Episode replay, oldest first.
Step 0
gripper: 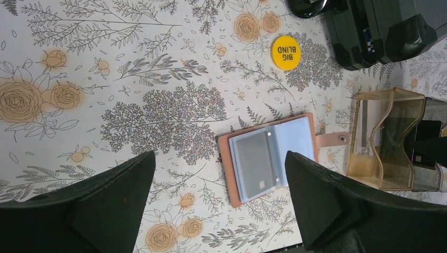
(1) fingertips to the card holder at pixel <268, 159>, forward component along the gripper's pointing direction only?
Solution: 96 millimetres.
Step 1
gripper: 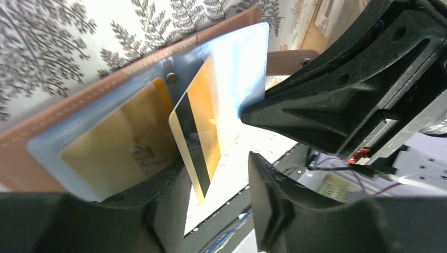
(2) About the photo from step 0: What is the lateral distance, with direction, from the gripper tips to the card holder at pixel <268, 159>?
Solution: Right by 66 millimetres.
